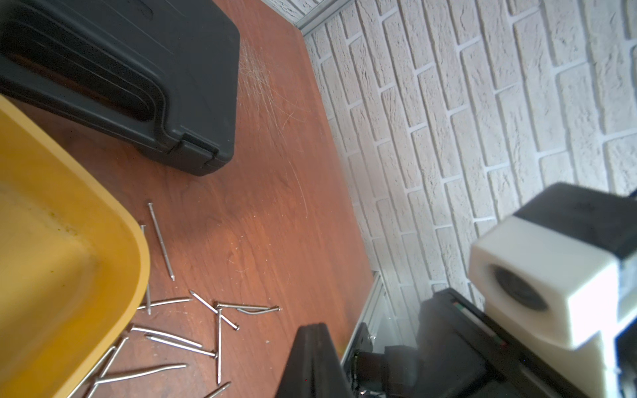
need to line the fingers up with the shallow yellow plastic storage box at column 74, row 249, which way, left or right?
left
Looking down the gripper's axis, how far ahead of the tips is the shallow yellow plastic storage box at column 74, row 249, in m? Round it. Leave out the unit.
0.07
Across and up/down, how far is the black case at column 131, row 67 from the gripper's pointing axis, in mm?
left 140, up 100
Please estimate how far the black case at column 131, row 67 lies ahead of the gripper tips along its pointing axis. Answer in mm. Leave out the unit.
136
